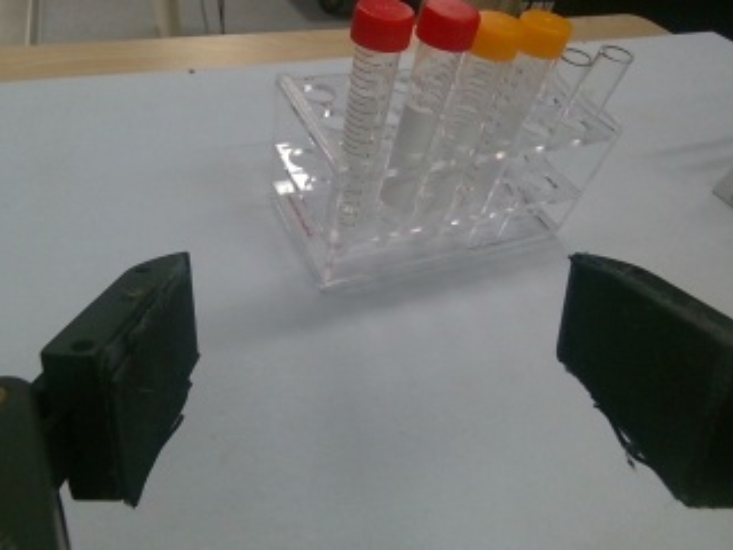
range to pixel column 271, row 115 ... 13.6 inches
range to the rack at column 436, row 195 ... 9.4 inches
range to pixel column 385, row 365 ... 8.8 inches
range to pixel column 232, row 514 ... 6.7 inches
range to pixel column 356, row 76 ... 7.1 inches
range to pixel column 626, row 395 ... 3.4 inches
